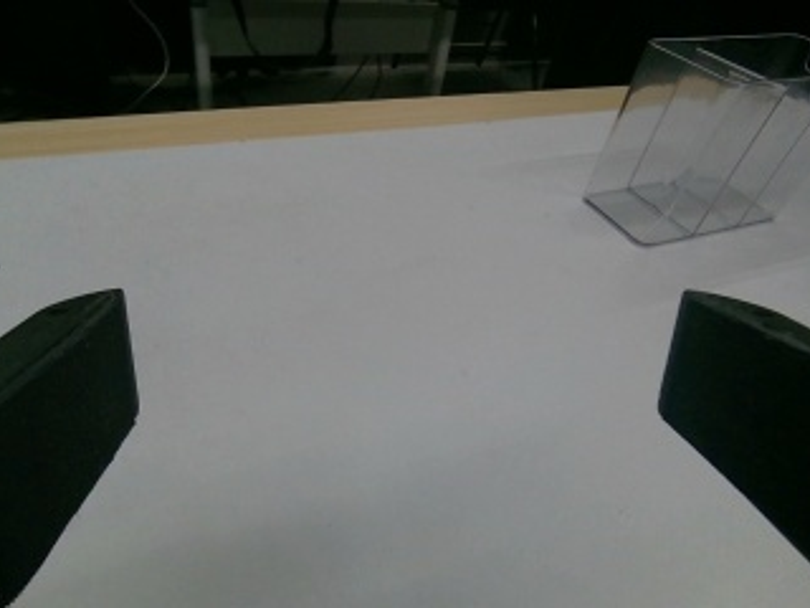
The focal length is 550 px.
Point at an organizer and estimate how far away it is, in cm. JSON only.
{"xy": [732, 120], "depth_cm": 27.8}
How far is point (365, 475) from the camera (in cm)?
20.3
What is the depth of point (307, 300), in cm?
27.0
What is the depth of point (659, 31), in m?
1.070
